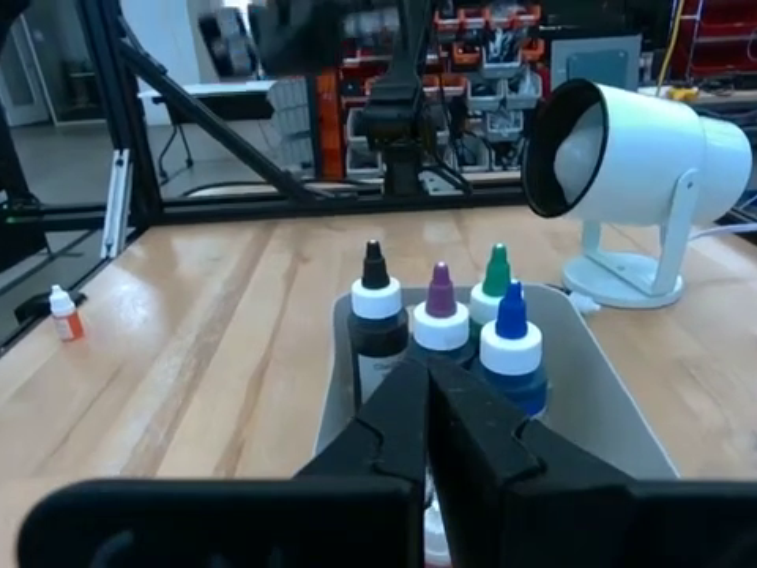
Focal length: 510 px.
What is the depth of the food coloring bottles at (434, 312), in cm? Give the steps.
True size ≈ 2.6 cm
Edge pixels: (413, 310), (467, 316)
Size in pixels = √((467 - 413)² + (316 - 310)²) = 54 px
Distance = focal length × true size / size in pixels = 510 × 2.6 / 54 = 24.6 cm
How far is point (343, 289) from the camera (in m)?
0.504
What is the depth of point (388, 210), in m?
0.707
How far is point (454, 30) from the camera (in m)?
1.991
